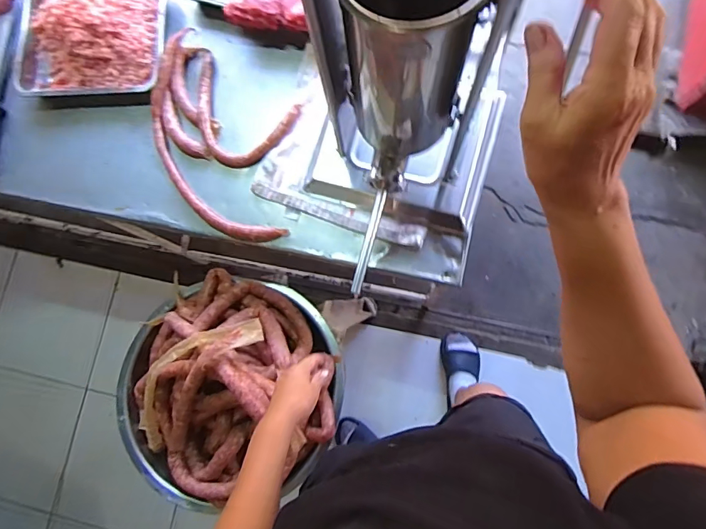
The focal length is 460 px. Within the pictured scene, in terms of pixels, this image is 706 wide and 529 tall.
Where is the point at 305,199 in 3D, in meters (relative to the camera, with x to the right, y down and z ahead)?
(-0.085, -0.116, 0.823)

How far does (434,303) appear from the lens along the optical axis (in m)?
1.445

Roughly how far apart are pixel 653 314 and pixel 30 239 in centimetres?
177.5

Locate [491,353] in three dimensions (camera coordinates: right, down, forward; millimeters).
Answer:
(399, 255, 1320)

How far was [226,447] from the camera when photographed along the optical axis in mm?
855

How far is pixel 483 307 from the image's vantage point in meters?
1.469

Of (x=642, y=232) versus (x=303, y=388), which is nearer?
(x=303, y=388)

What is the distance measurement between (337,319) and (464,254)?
42.0 centimetres

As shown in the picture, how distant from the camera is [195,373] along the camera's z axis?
80.5 centimetres

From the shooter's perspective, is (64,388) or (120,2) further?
(64,388)

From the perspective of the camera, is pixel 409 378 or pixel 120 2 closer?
pixel 120 2

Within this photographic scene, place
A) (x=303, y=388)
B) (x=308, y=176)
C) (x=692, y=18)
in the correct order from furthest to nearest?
(x=692, y=18)
(x=308, y=176)
(x=303, y=388)

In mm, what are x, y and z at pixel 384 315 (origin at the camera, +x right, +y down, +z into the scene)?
(100, 161, 1450)

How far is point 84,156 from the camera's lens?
2.918 ft

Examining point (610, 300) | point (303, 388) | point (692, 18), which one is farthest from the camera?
point (692, 18)

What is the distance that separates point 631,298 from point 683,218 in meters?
1.353

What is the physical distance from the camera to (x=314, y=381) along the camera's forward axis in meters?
0.672

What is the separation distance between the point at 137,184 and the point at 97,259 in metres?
0.966

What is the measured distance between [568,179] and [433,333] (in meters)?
1.171

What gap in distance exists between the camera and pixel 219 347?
79.7cm

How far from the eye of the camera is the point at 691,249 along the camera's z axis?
4.571 ft

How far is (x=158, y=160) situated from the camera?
0.862 meters

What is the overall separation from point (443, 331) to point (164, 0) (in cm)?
109.9
